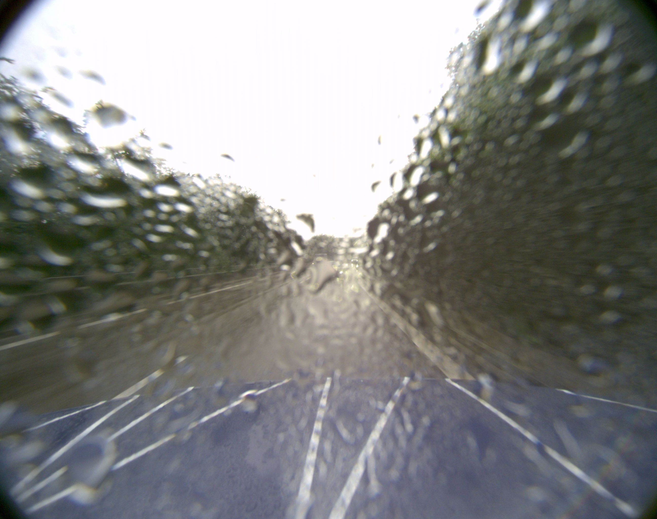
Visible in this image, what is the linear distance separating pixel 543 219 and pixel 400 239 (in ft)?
29.8

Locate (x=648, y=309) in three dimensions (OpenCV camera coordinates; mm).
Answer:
(3226, 476, 2334)

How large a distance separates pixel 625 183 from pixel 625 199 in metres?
0.20

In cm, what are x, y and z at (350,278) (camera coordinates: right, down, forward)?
(176, 137, 1954)

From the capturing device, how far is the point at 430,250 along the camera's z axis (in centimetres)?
824

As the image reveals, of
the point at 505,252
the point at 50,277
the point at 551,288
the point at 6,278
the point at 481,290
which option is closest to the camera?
the point at 551,288

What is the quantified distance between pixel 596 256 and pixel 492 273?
1875mm

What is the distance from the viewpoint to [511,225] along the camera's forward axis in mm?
4501

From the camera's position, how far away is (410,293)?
912 centimetres

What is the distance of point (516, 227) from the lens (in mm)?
4316

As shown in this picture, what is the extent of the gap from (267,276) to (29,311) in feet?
57.2

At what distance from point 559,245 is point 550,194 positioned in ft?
3.21

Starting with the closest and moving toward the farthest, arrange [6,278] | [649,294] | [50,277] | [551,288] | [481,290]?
[649,294] → [551,288] → [481,290] → [6,278] → [50,277]

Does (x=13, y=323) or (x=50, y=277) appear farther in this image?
(x=50, y=277)

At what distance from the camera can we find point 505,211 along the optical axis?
4.77 m

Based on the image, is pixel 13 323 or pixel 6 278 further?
pixel 6 278

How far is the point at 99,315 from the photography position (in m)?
7.34

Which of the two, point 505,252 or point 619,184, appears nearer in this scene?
point 619,184

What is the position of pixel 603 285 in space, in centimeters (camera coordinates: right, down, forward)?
(324, 28, 273)

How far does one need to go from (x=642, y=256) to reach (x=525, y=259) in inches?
64.6

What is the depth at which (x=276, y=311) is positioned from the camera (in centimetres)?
755

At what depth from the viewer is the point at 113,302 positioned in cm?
834

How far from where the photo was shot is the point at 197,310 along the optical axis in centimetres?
817
